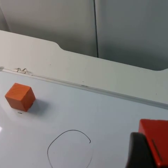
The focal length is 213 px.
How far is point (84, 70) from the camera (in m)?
0.695
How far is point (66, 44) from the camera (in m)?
0.836
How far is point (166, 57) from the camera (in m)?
0.710
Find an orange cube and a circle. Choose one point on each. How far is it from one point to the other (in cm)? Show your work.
Orange cube: at (19, 97), depth ≈ 54.7 cm
Circle: at (69, 148), depth ≈ 51.2 cm
Difference in the image plane ≈ 18.1 cm
Depth difference = 54.7 - 51.2 = 3.5 cm
Distance = √(difference in the image plane² + depth difference²) = √(18.1² + 3.5²) = 18.4 cm
